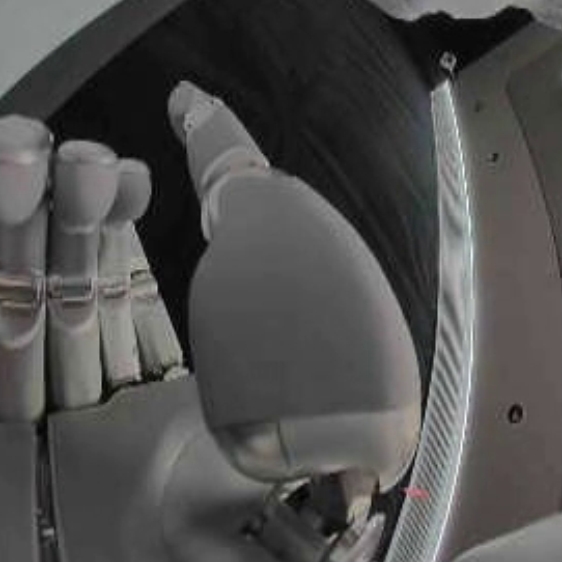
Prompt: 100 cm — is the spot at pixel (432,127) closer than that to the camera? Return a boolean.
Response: False

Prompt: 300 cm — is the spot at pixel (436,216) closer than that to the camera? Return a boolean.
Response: True

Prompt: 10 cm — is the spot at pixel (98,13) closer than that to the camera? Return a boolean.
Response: False

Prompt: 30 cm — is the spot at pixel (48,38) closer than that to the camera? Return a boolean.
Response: True

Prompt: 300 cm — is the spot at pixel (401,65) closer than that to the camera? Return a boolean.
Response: True

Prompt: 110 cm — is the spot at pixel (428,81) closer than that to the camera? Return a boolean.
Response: False

